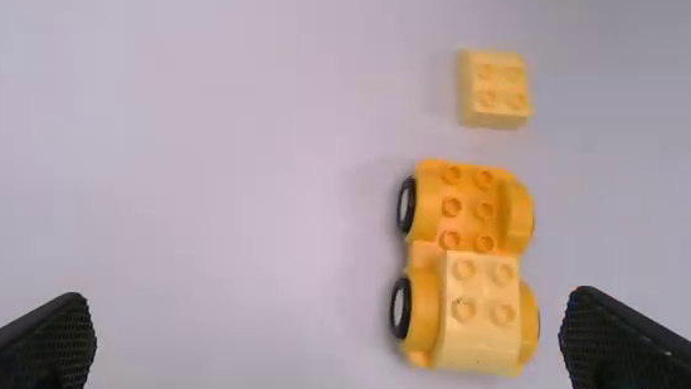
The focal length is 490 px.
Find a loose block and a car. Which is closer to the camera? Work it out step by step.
Loose block: at (495, 91), depth ≈ 26.2 cm
Car: at (453, 205), depth ≈ 22.9 cm
Compare the depths: 22.9 < 26.2
Closer: car
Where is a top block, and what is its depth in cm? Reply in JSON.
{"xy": [478, 338], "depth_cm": 19.3}
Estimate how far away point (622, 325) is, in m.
0.08
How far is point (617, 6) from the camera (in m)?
0.33
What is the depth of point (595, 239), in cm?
25.7
